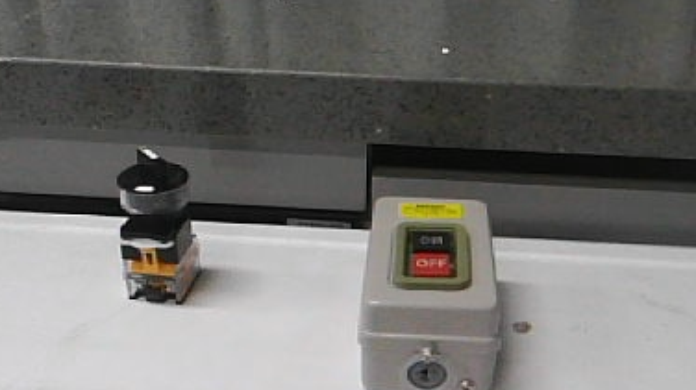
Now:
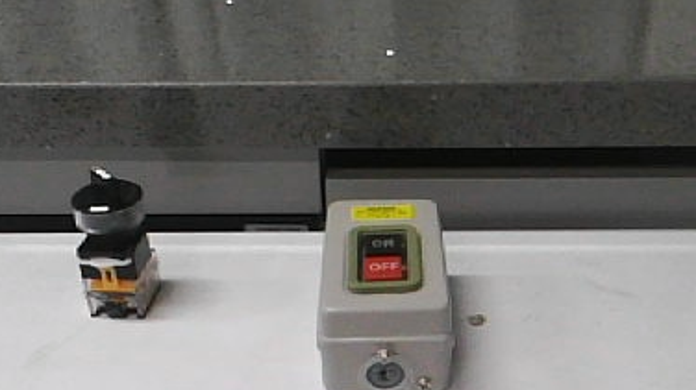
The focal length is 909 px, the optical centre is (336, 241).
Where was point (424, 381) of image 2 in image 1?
[467, 384]
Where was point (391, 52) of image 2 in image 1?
[446, 50]
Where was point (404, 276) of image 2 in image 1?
[452, 274]
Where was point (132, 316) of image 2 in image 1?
[170, 302]
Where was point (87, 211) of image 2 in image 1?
[132, 191]
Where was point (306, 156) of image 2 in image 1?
[354, 151]
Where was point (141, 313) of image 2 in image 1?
[179, 298]
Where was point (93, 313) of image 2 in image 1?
[131, 295]
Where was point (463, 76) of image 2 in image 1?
[521, 77]
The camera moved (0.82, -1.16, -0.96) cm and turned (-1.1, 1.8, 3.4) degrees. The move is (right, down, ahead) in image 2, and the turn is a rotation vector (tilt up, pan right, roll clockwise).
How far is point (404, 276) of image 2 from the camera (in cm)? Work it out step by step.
In image 1: (452, 274)
Lens distortion: small
With the camera's turn undone = (452, 274) rotated by (1.1, -1.8, -3.4) degrees = (424, 250)
Disparity in y = 250 − 276 = -26 px
Pixels from centre = 250 − 241 = 9 px
Depth = (focal length × move down − pixels from centre × move ahead) ÷ disparity = (909 × (-1.16) − 9 × (-0.96)) ÷ (-26) = (-1054.44 − (-8.64)) ÷ (-26) = -1045.8 ÷ (-26) = 40.2 cm
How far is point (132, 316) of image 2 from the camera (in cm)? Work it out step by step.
In image 1: (170, 302)
Lens distortion: small
With the camera's turn undone = (170, 302) rotated by (1.1, -1.8, -3.4) degrees = (144, 295)
Disparity in y = 295 − 316 = -21 px
Pixels from centre = 295 − 241 = 54 px
Depth = (focal length × move down − pixels from centre × move ahead) ÷ disparity = (909 × (-1.16) − 54 × (-0.96)) ÷ (-21) = (-1054.44 − (-51.84)) ÷ (-21) = -1002.6 ÷ (-21) = 47.7 cm
